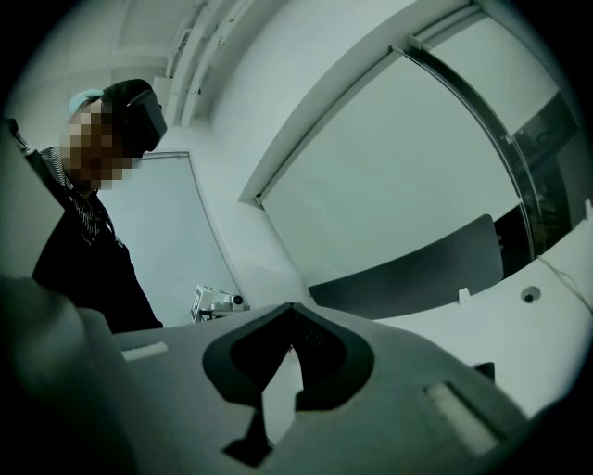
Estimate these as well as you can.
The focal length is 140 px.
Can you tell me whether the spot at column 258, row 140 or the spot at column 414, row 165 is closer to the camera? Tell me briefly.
Should be the spot at column 414, row 165.

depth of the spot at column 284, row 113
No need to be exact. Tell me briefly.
That's 57 cm.

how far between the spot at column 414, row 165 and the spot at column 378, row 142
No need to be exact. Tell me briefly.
It comes to 18 cm.

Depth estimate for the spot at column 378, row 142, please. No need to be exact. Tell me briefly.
The camera is 48 cm from the spot at column 378, row 142.

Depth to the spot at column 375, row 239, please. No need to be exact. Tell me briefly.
Somewhere near 60 cm.

